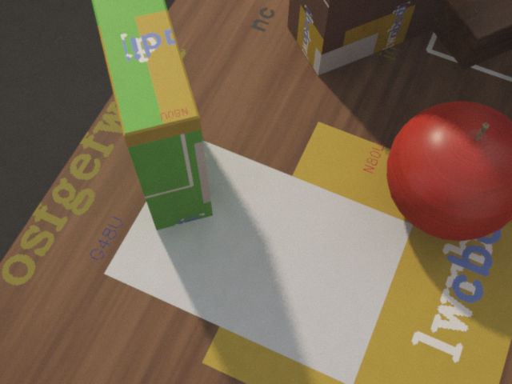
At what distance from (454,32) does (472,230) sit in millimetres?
126

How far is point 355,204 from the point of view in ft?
1.032

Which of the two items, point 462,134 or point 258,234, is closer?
point 462,134

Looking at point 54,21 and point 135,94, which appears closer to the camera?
point 135,94

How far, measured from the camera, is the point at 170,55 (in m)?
0.243

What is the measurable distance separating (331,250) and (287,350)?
2.05 inches

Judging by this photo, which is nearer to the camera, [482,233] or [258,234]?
[482,233]

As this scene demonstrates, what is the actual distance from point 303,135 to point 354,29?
6.0 cm

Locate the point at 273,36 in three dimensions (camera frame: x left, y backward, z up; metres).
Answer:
(-0.010, -0.360, 0.088)

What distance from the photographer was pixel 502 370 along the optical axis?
0.280 m

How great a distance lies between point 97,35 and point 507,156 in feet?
3.675

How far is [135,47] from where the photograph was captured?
245 millimetres

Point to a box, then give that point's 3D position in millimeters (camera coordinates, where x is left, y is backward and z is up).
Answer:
(155, 109), at (37, -233, 30)

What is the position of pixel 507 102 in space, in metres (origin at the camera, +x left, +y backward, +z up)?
(-0.135, -0.341, 0.048)

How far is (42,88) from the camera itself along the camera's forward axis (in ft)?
3.949

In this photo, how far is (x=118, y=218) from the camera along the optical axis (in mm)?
310

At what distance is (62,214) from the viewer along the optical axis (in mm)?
311

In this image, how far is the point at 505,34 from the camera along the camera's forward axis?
337 mm
